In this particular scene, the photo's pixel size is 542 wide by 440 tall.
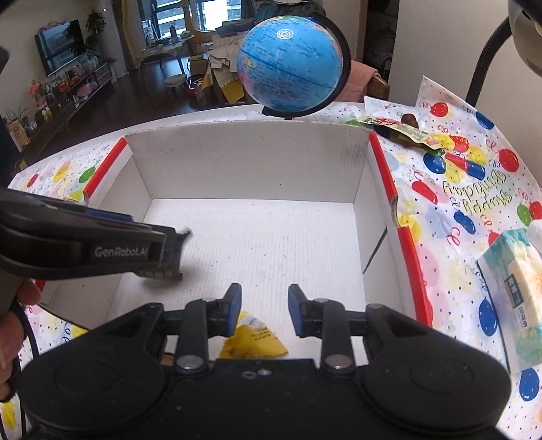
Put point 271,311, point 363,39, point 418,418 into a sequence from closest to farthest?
point 418,418 → point 271,311 → point 363,39

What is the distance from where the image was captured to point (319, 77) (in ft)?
0.79

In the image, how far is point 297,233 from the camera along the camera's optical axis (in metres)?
0.28

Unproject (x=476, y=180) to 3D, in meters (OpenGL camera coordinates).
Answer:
(0.337, 0.080, -0.293)

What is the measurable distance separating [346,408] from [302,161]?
0.809ft

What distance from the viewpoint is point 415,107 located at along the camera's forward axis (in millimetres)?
430

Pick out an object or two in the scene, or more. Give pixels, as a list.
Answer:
- tissue pack (512, 294)
- yellow snack packet (252, 340)

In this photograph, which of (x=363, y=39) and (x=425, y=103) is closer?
(x=425, y=103)

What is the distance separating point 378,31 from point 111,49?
419.2cm

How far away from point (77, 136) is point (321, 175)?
2894 mm

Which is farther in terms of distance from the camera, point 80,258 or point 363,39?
point 363,39

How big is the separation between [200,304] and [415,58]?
3.301 ft

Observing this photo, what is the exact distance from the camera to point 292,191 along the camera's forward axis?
0.964 feet

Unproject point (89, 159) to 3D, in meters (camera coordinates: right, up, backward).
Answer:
(-0.358, 0.145, -0.409)

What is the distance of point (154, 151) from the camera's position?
0.853ft

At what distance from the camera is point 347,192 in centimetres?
28.5

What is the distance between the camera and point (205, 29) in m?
3.26

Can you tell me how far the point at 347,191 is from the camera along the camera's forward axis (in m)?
0.28
